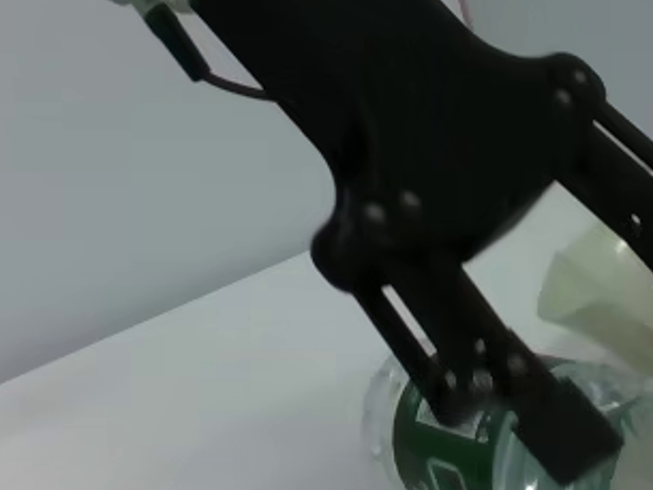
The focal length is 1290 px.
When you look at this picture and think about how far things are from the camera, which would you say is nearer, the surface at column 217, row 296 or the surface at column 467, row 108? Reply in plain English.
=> That would be the surface at column 467, row 108.
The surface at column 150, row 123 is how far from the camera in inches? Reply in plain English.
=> About 33.0 inches.
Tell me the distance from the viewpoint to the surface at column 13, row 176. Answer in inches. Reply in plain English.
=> I'd estimate 32.0 inches.
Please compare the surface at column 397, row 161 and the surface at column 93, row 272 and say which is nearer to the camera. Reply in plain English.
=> The surface at column 397, row 161 is nearer the lens.
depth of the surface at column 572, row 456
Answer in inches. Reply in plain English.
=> The camera is 11.6 inches from the surface at column 572, row 456.
